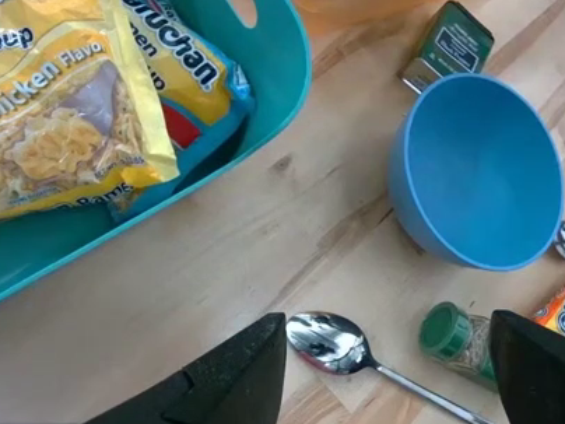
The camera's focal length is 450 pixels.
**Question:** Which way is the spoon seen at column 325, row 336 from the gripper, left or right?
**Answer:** From what I can see, left.

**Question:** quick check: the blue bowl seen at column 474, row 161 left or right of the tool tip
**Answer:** Looks like right.

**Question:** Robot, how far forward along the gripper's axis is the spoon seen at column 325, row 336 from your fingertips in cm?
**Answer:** About 19cm, forward only.

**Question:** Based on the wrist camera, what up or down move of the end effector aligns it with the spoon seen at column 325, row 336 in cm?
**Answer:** Just 11cm down.

